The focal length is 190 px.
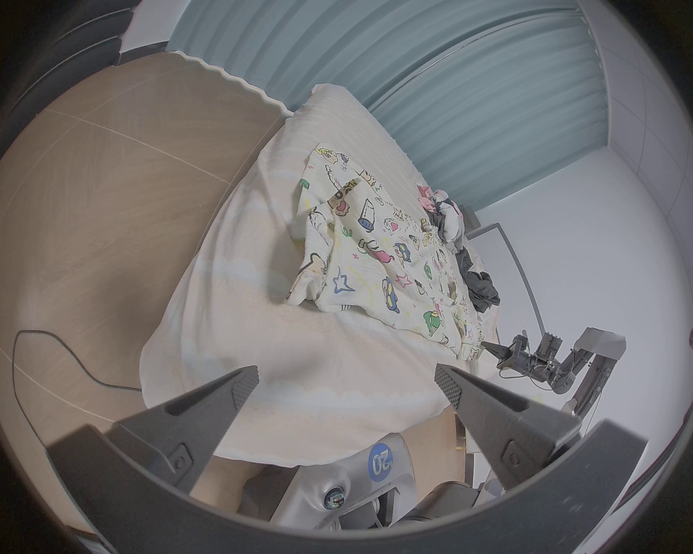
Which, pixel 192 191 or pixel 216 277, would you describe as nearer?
pixel 216 277

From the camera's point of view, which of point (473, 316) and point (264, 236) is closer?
point (264, 236)

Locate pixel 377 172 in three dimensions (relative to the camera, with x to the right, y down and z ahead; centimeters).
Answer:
(8.4, -28.3, 46.2)

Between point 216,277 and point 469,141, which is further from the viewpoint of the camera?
point 469,141

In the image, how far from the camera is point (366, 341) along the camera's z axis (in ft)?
0.584

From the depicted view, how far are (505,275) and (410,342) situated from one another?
195.0 cm

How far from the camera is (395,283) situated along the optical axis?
239 millimetres

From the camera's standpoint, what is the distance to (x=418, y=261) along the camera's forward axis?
0.364m

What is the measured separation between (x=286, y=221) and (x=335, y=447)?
8.56 inches

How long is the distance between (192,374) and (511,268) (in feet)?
7.291

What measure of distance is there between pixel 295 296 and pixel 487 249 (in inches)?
88.74

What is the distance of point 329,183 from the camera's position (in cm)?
24.6

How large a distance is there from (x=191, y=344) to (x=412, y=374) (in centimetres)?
23.4

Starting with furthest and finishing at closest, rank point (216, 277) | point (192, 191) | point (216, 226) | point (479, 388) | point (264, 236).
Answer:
1. point (192, 191)
2. point (216, 226)
3. point (264, 236)
4. point (216, 277)
5. point (479, 388)

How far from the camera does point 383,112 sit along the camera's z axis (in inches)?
44.28

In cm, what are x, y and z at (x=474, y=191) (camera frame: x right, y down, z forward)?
(145.6, -97.2, 175.8)

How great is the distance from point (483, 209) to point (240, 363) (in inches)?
105.02

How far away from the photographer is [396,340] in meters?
0.213

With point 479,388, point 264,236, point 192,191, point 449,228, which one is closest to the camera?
point 479,388

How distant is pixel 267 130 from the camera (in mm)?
869

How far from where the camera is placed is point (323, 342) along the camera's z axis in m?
0.147

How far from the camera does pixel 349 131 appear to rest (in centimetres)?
46.0

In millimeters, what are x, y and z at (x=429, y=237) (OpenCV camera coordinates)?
(245, -115, 516)
